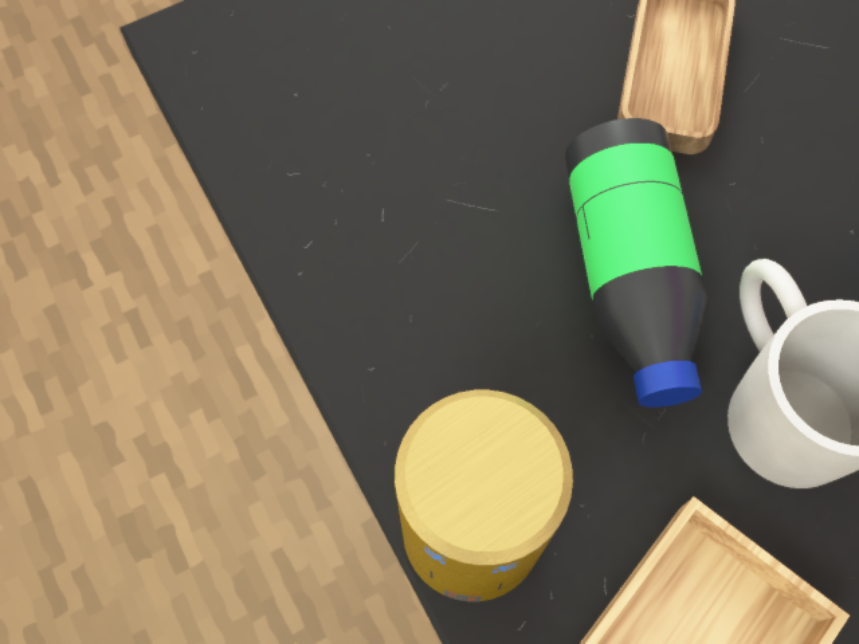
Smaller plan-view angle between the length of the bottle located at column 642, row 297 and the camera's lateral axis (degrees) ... 83°
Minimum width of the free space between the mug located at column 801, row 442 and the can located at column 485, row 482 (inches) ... 4.0 inches
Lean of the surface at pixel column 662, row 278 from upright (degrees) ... 89°
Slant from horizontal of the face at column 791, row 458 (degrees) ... 88°
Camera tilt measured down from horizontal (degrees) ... 68°
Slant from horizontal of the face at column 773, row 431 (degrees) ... 89°
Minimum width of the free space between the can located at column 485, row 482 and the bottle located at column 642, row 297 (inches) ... 2.6 inches
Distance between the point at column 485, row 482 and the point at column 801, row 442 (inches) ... 6.0 inches
